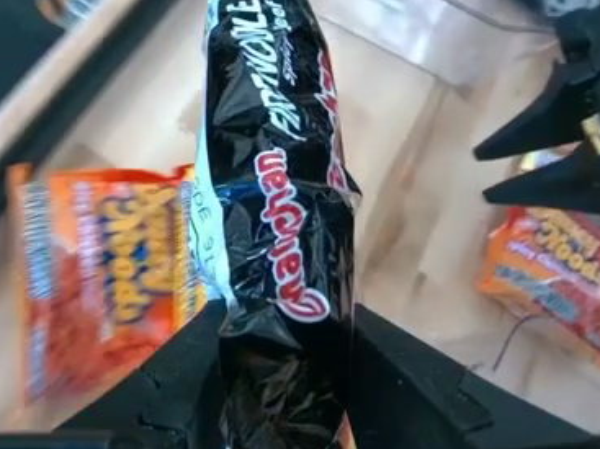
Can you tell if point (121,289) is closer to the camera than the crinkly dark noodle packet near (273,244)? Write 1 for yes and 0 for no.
0
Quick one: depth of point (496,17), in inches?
21.6 in
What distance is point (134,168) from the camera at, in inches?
13.7 in
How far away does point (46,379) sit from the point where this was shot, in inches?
10.3 in
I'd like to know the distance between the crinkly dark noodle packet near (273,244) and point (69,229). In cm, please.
22.5 cm
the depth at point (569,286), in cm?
43.7 cm
